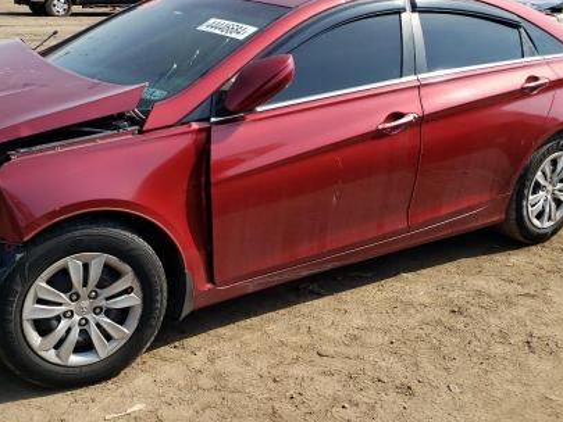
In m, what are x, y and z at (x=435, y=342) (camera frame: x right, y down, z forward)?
(0.75, 0.64, 3.76)

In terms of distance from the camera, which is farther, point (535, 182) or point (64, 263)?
point (535, 182)

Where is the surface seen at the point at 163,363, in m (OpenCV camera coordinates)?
(-0.54, 0.70, 3.45)

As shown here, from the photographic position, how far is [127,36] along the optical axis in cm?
400

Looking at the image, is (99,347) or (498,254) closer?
(99,347)

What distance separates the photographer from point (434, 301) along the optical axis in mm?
4166

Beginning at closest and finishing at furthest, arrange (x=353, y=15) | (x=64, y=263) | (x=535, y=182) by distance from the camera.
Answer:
(x=64, y=263), (x=353, y=15), (x=535, y=182)

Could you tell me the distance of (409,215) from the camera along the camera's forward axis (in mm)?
4049

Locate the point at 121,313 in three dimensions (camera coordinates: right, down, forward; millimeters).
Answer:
(-692, 442, 3222)

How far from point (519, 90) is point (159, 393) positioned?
2.62 meters

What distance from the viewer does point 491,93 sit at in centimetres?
421

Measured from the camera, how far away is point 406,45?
13.0ft

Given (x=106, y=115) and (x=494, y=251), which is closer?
(x=106, y=115)

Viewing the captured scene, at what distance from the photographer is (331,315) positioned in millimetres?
3946

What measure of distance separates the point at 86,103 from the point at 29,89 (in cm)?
36

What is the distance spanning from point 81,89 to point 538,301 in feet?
8.80

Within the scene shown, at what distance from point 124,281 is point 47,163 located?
1.96ft

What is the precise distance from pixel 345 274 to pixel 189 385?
1443 millimetres

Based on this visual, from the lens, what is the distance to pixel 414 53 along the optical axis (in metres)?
3.98

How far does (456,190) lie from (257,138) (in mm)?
1389

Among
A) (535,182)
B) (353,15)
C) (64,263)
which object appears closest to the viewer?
(64,263)

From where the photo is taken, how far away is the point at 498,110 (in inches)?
167

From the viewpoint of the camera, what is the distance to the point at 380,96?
3.78m
